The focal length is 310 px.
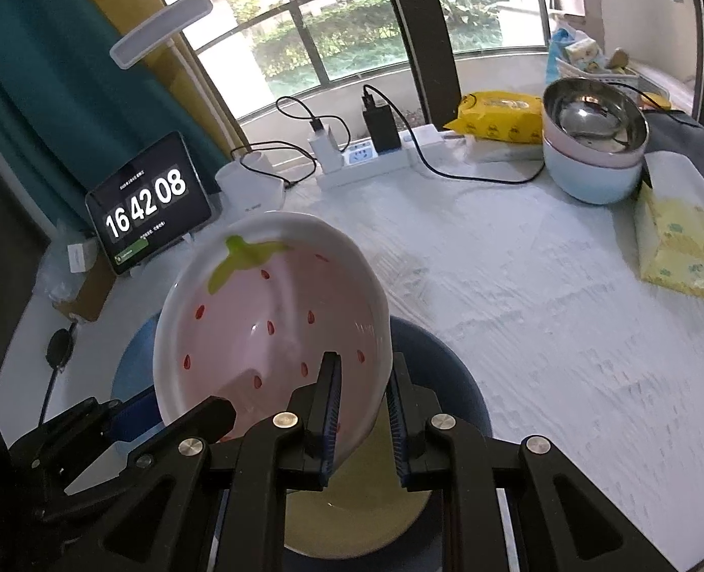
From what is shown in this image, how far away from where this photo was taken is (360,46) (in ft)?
4.880

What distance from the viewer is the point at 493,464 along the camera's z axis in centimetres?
6.4

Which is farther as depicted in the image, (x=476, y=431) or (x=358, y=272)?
(x=358, y=272)

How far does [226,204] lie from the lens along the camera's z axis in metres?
0.518

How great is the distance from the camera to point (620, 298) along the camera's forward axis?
0.194m

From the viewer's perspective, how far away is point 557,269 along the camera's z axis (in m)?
0.237

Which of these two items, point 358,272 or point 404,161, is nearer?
point 358,272

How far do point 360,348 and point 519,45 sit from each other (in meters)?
2.295

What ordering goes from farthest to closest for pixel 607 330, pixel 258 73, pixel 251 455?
pixel 258 73, pixel 607 330, pixel 251 455

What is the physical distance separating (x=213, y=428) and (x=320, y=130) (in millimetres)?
390

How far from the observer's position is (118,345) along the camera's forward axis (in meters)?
0.381

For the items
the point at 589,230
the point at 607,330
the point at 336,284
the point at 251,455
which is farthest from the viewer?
the point at 589,230

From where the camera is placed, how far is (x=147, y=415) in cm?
12.6

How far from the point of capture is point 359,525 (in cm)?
16.8

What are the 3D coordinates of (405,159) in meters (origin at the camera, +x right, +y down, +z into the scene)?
(0.073, -0.173, 0.401)

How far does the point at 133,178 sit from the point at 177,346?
0.472 meters

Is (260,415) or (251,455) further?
(260,415)

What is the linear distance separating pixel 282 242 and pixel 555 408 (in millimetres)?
208

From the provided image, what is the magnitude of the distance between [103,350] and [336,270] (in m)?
0.488

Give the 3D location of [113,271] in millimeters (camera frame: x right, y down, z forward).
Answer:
(-458, -24, 475)

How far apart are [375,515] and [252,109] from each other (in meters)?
2.213

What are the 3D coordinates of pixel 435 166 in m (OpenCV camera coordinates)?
(0.111, -0.160, 0.389)

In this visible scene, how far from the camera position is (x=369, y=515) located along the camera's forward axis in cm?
17.2
